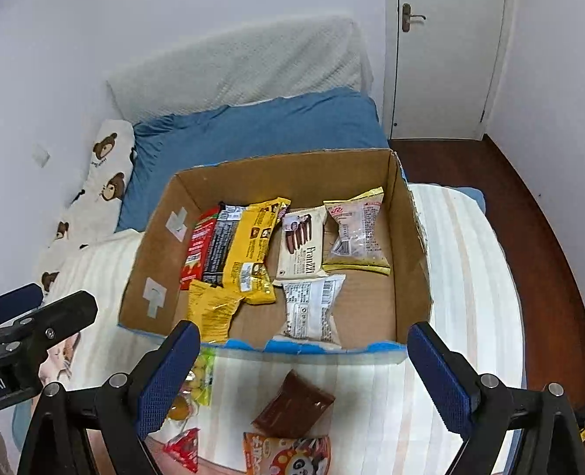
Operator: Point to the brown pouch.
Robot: x=294, y=404
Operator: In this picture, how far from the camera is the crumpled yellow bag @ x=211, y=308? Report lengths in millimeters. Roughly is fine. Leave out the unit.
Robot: 313
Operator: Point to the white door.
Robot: x=444, y=39
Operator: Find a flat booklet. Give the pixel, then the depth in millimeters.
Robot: not in view
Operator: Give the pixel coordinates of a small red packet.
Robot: x=185, y=447
